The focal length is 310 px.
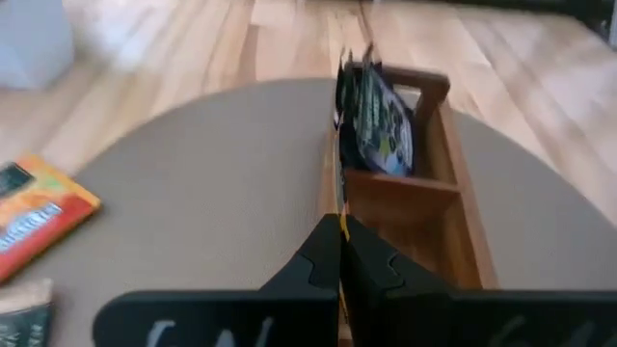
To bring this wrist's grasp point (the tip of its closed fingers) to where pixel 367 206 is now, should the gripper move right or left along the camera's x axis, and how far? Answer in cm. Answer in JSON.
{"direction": "right", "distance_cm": 2.1}

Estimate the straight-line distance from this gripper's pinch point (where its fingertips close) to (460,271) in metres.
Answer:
0.071

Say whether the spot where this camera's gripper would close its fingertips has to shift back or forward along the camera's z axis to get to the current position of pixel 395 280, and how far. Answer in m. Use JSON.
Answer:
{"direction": "back", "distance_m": 0.046}

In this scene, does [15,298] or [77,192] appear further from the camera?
[77,192]

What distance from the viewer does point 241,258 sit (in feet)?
0.584

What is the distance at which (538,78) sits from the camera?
34.4cm

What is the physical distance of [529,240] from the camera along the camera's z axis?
20.4cm

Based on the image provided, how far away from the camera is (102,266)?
0.167 m

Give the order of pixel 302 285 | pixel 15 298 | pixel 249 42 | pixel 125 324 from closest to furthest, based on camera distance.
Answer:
1. pixel 125 324
2. pixel 302 285
3. pixel 15 298
4. pixel 249 42

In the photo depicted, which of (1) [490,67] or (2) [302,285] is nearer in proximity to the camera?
(2) [302,285]

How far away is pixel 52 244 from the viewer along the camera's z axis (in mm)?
172

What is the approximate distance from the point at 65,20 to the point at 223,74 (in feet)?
0.435

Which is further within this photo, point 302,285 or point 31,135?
point 31,135

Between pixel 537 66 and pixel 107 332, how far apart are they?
1.503 feet

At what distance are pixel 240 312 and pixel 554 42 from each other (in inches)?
21.10

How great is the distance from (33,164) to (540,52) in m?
0.524

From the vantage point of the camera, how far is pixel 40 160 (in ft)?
0.670

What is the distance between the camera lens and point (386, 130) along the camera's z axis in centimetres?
17.2

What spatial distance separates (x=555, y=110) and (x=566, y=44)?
176 mm

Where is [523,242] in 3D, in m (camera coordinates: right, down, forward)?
(0.140, 0.043, 0.203)

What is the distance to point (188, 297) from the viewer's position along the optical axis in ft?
0.114

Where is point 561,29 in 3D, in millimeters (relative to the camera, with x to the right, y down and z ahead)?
(358, -210, 441)

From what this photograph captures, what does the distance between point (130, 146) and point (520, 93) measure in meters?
0.367

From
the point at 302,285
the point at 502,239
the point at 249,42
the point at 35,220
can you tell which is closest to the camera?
the point at 302,285

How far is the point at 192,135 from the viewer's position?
23.6 centimetres

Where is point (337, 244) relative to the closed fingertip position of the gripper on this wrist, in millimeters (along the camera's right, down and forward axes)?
(-3, -1, -28)

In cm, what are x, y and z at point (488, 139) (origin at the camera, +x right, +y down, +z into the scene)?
(15.2, -3.2, 26.6)
